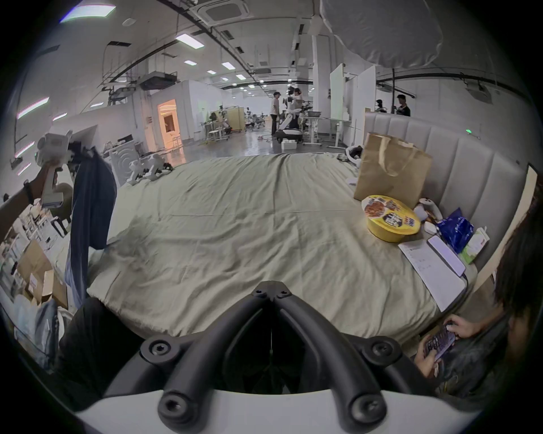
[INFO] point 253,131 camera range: 6.17m.
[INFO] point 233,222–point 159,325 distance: 0.33m.
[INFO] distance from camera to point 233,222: 0.46m.
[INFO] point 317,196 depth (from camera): 0.56m.
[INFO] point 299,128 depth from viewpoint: 3.96m.
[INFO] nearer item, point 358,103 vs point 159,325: Point 159,325.
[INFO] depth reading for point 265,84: 5.51m.
